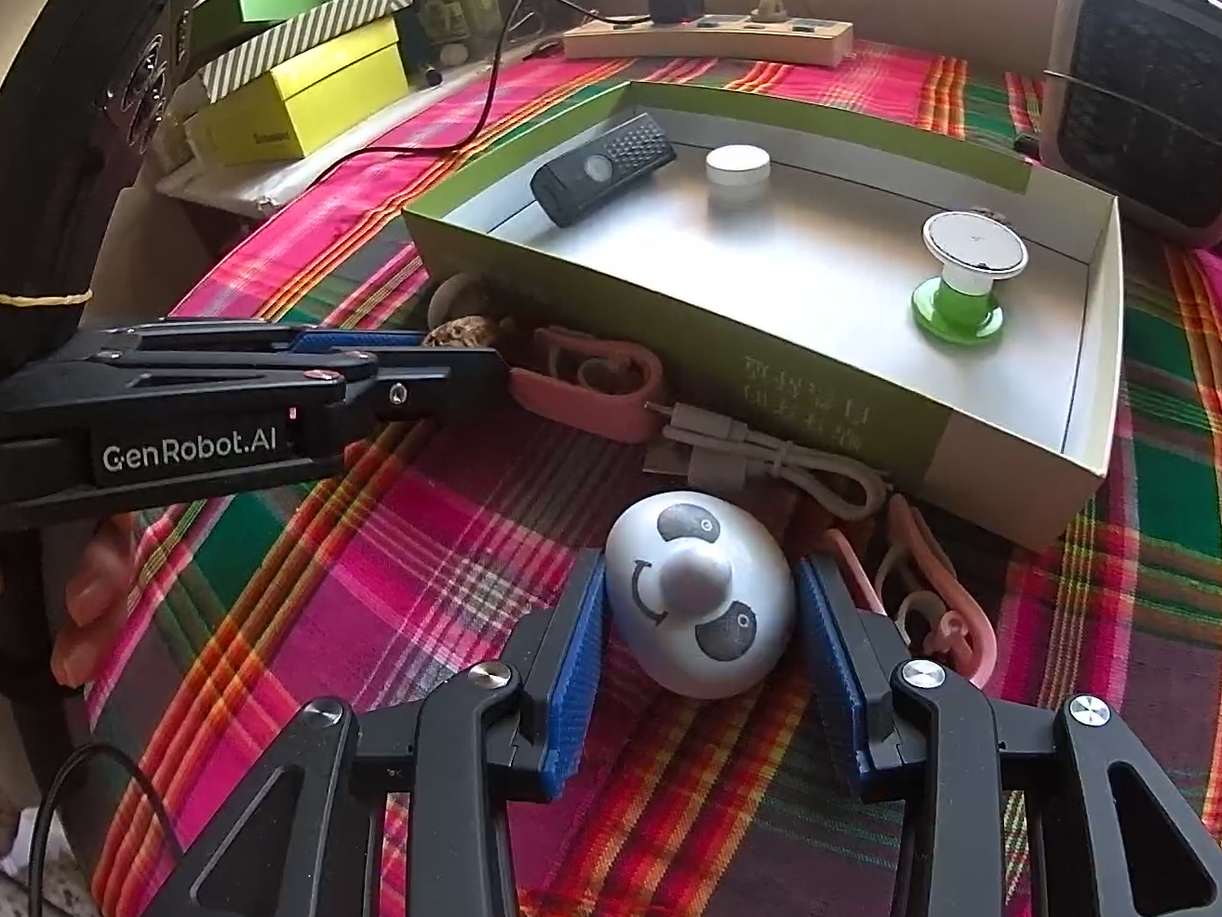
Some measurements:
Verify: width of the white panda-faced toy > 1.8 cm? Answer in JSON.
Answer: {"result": true}
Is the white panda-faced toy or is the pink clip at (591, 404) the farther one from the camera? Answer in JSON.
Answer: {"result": "pink clip"}
